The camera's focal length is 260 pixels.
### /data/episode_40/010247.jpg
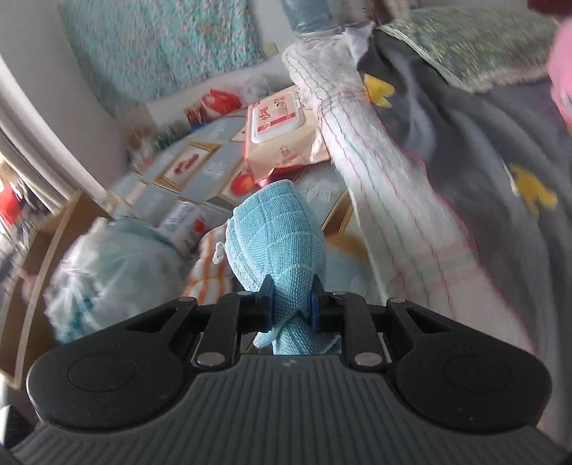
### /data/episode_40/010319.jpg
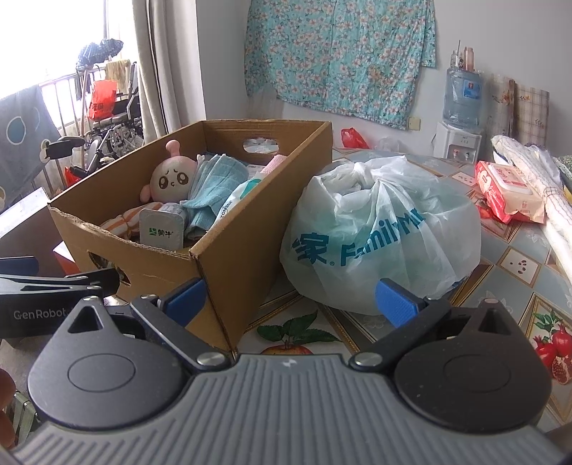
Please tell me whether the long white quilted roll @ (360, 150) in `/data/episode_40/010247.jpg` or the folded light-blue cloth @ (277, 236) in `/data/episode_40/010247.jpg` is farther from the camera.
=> long white quilted roll
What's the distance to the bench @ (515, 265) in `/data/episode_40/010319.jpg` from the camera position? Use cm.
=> 27.3
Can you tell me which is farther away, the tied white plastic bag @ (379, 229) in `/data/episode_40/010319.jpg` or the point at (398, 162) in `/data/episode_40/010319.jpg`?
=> point at (398, 162) in `/data/episode_40/010319.jpg`
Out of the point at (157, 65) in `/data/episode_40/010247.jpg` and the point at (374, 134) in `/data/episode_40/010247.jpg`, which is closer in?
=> point at (374, 134) in `/data/episode_40/010247.jpg`
